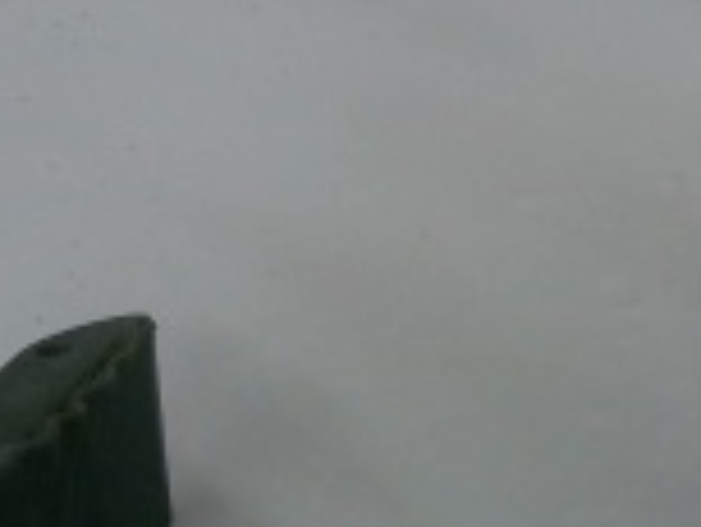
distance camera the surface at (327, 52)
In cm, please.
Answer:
13.8 centimeters.
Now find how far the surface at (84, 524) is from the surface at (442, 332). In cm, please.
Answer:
4.9 centimeters.
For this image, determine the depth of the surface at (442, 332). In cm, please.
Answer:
11.3 centimeters.
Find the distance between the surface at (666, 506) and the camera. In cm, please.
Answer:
10.0 centimeters.
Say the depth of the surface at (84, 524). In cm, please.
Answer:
7.6 centimeters.
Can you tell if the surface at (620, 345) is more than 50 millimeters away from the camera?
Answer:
Yep.
